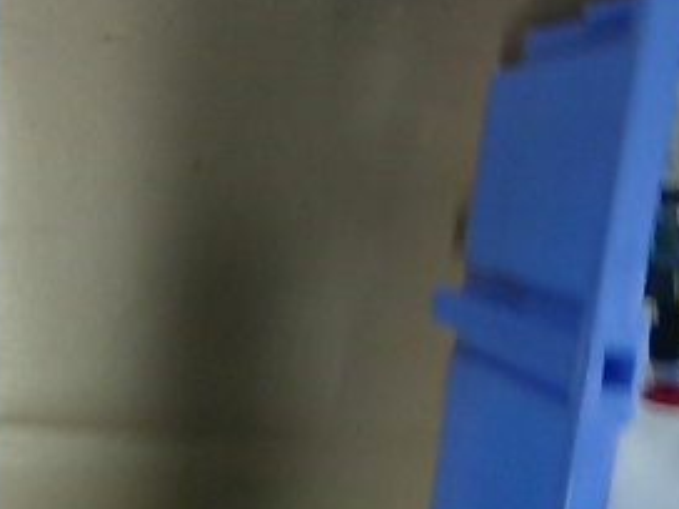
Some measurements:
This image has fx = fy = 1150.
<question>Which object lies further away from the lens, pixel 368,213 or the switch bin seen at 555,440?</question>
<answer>Pixel 368,213.</answer>
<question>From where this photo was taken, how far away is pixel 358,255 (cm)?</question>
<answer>Approx. 47.4cm.</answer>
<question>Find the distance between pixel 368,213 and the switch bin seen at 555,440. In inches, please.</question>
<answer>Approx. 6.2in.</answer>
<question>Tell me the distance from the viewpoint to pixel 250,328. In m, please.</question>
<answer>Approx. 0.474m.</answer>
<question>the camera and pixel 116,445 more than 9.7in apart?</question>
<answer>Yep.</answer>
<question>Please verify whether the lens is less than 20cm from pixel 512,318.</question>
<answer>Nope.</answer>
